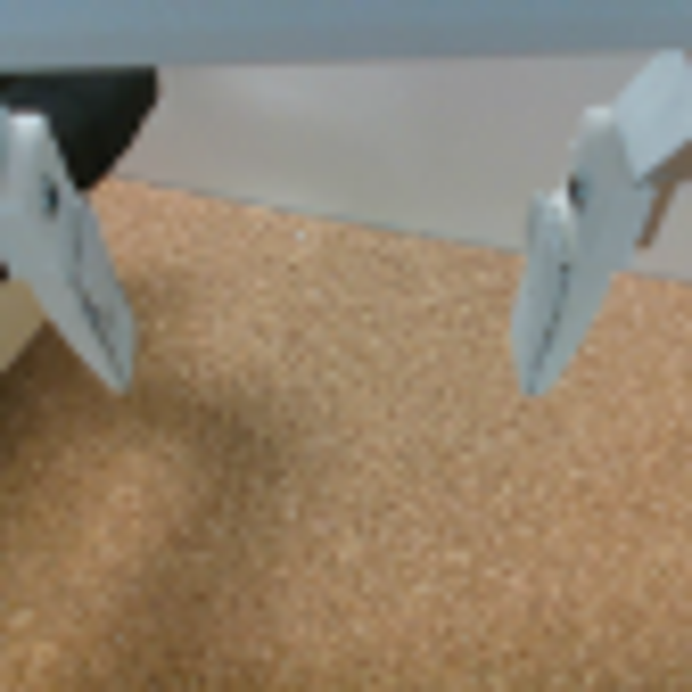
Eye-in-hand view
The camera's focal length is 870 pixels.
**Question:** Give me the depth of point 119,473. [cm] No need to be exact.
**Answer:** 33 cm

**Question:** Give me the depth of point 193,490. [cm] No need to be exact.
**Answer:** 33 cm

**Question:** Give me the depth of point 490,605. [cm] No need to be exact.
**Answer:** 30 cm

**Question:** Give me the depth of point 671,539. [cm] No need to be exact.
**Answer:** 32 cm

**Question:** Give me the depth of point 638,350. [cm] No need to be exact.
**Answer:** 39 cm

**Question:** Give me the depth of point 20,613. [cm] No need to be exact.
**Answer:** 29 cm

